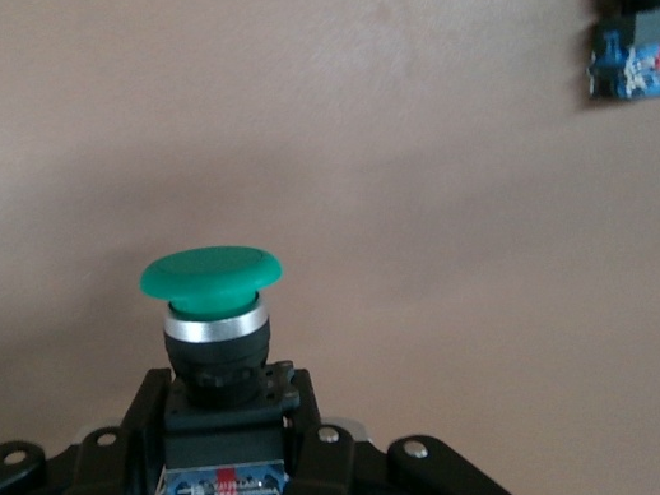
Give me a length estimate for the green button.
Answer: roughly 3.6 centimeters
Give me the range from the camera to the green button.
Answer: roughly 12.6 centimeters
